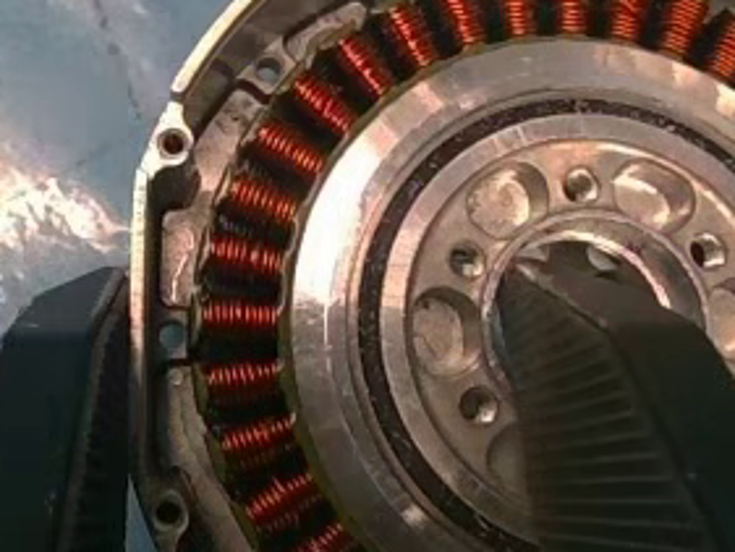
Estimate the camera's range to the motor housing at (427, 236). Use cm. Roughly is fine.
The range from the camera to the motor housing at (427, 236) is 10 centimeters.
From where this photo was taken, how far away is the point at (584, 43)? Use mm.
In this image, the depth of the point at (584, 43) is roughly 105 millimeters.
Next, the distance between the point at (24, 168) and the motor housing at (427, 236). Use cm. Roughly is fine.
The segment joining the point at (24, 168) and the motor housing at (427, 236) has a length of 5 centimeters.
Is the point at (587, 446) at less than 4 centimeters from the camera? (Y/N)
N
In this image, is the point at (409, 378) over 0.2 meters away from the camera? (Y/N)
N
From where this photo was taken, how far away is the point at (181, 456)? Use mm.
In camera coordinates, the point at (181, 456) has a depth of 97 millimeters.
